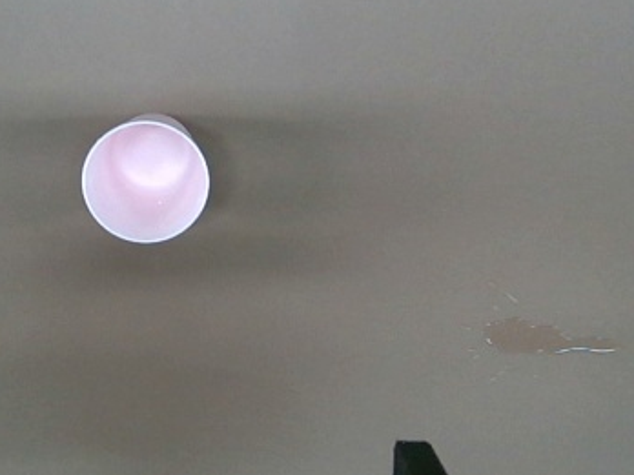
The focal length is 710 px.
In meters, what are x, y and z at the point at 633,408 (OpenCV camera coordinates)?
(0.263, 0.143, 0.636)

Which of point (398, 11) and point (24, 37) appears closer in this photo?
point (24, 37)

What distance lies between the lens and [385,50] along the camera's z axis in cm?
49.4

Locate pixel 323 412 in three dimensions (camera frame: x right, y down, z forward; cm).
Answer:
(0.4, 14.1, 58.8)

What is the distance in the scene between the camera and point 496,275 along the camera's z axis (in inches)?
22.47

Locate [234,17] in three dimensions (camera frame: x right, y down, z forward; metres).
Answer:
(-0.056, -0.150, 0.469)

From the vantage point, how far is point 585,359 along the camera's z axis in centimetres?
61.1

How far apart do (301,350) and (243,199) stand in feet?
0.438

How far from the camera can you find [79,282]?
516 mm

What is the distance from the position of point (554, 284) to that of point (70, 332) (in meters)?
0.379

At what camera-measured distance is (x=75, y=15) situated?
450 mm

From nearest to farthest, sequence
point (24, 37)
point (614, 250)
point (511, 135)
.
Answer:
point (24, 37) < point (511, 135) < point (614, 250)

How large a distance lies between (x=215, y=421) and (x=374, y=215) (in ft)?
0.689

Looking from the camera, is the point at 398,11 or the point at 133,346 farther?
the point at 133,346

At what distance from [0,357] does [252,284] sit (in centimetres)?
20.2

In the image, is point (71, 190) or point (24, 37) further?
point (71, 190)

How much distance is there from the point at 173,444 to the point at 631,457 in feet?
1.288

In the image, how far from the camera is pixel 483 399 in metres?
0.609

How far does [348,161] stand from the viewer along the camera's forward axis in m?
0.518

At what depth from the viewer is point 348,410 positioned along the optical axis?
1.941ft

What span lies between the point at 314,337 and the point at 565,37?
288 mm

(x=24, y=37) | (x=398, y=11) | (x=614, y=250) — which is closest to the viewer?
(x=24, y=37)

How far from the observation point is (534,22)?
0.505m
